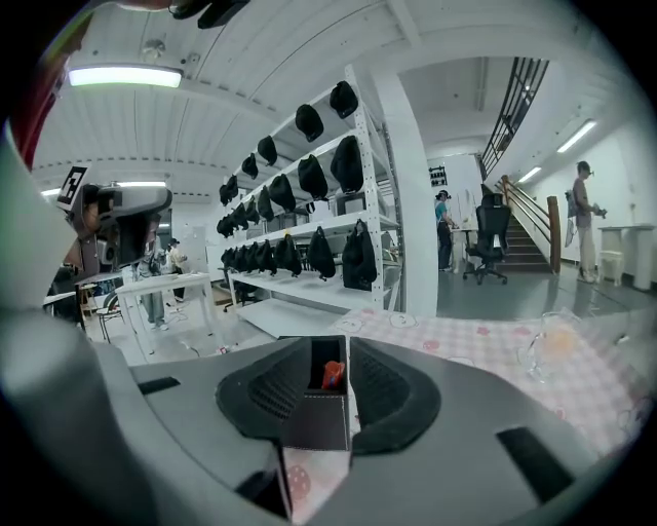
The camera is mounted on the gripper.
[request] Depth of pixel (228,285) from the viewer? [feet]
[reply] 8.0 ft.
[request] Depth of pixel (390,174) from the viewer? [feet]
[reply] 3.2 ft.
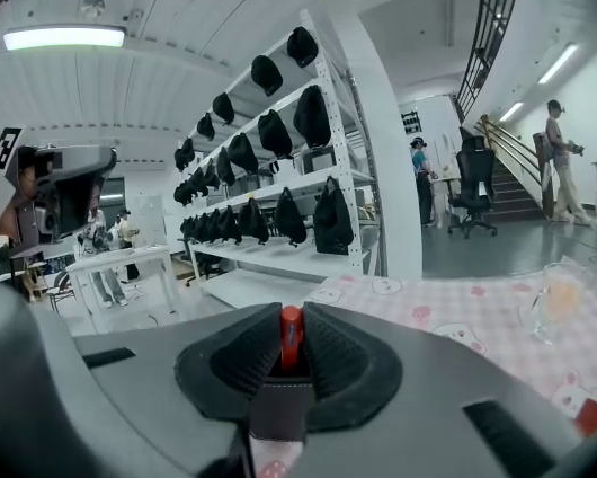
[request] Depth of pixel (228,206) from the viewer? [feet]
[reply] 3.7 ft.
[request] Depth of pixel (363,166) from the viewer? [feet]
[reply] 3.3 ft.
